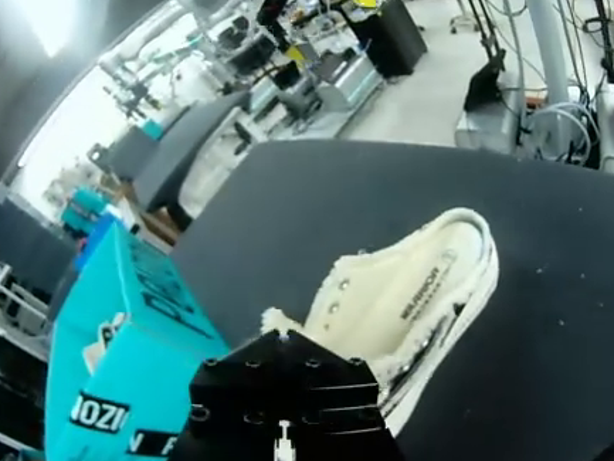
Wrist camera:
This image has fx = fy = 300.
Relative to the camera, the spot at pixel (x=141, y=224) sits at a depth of 1.20 m.
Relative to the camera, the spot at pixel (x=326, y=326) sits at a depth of 0.22 m.
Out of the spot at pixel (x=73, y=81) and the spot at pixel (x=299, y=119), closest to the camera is the spot at pixel (x=299, y=119).
